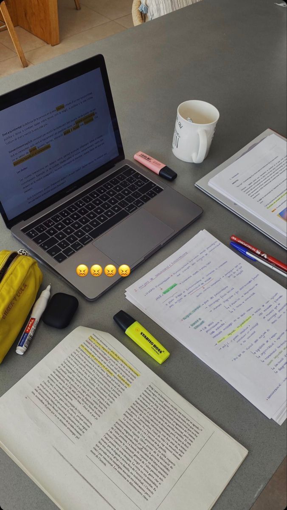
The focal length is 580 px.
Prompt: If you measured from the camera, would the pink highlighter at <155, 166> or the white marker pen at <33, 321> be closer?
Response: white marker pen

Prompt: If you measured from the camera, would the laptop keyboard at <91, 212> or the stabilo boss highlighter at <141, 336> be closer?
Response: stabilo boss highlighter

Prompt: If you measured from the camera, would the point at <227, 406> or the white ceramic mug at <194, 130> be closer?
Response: point at <227, 406>

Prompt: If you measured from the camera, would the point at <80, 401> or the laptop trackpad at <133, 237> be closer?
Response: point at <80, 401>

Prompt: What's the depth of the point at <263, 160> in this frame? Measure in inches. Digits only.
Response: 43.0

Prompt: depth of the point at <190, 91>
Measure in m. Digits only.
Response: 1.274

